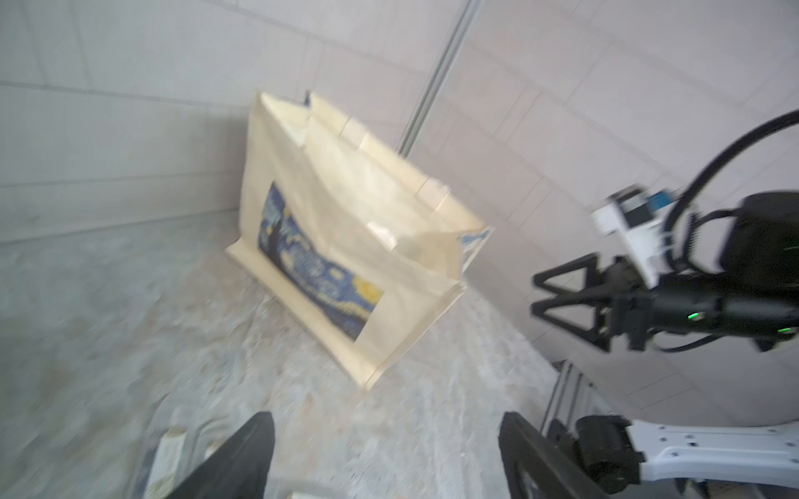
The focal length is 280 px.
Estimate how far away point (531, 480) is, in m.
0.074
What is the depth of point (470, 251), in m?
0.365
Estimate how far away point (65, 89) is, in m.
0.353
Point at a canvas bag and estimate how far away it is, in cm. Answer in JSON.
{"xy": [362, 241], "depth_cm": 30.7}
